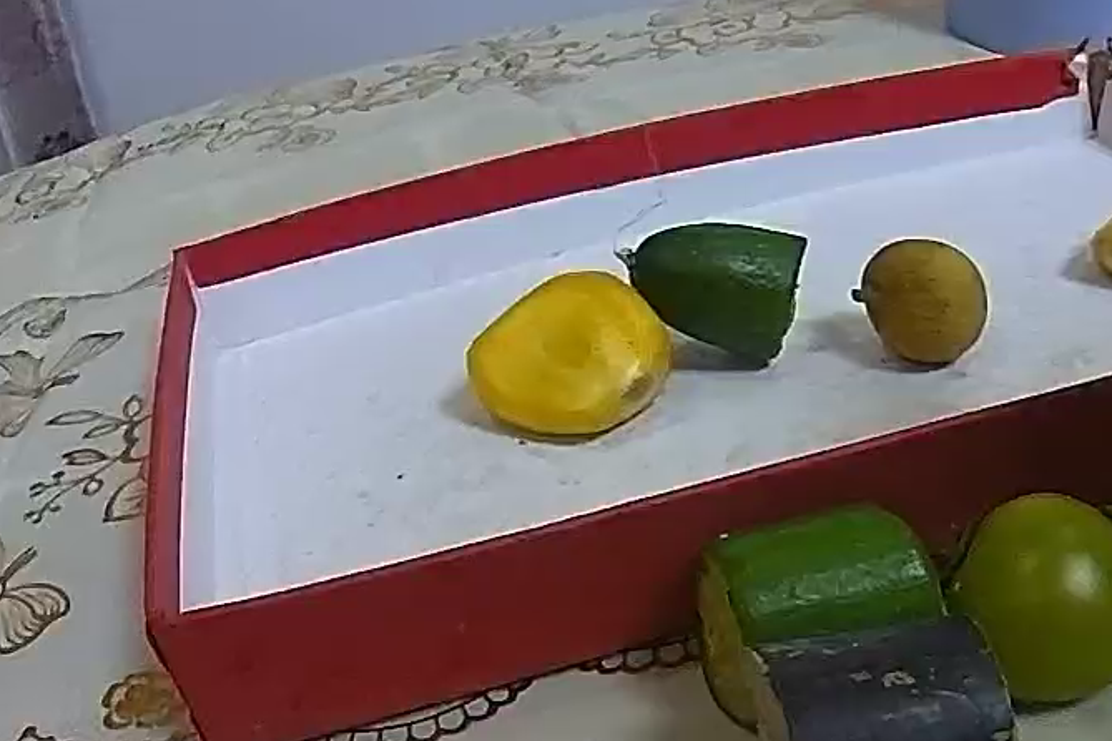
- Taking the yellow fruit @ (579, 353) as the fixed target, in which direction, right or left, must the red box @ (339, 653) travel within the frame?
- Right
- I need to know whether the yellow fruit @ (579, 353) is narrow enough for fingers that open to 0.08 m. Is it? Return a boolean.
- True
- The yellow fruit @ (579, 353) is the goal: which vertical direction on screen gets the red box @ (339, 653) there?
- Up
